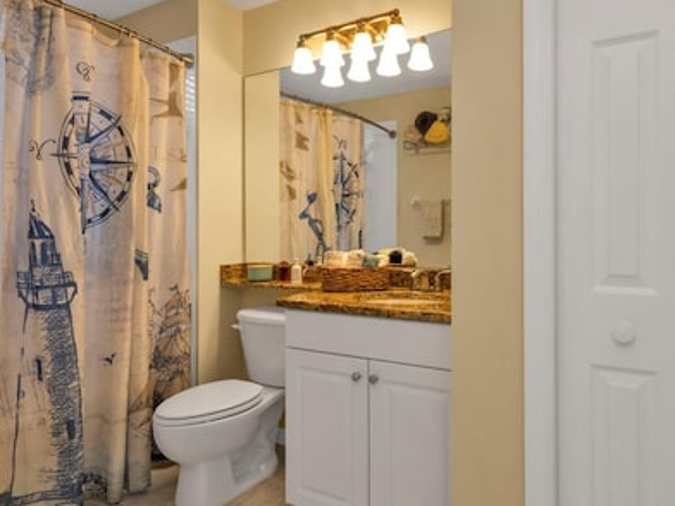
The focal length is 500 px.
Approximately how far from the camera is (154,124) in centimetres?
245

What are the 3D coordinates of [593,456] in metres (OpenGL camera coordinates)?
(0.61, -0.49, -1.14)

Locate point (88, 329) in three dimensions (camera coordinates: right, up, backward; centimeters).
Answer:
(-103, -32, -228)

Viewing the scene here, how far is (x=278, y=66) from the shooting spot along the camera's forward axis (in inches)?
102

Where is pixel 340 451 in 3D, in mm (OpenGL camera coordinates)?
(20, -694, -1785)

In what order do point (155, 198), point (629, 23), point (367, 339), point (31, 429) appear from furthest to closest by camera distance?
point (155, 198) > point (31, 429) > point (367, 339) > point (629, 23)

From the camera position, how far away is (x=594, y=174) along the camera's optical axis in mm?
1105

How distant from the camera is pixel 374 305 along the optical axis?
1722 millimetres

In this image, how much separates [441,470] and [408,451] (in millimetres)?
121

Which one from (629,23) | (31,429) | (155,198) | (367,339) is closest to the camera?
(629,23)

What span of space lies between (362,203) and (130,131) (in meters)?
1.06

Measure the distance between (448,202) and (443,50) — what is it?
2.13 ft

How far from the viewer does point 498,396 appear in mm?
1228

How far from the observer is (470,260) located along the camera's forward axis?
49.5 inches

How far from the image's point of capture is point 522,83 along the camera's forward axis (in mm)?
1142

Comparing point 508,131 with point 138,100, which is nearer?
point 508,131

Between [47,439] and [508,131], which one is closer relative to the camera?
[508,131]

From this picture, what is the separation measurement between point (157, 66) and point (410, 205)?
4.46 ft

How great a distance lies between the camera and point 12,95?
6.47ft

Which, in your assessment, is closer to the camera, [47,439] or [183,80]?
[47,439]

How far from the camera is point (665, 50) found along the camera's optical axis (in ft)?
3.32

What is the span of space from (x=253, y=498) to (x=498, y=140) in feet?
5.90

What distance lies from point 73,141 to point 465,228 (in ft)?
5.39
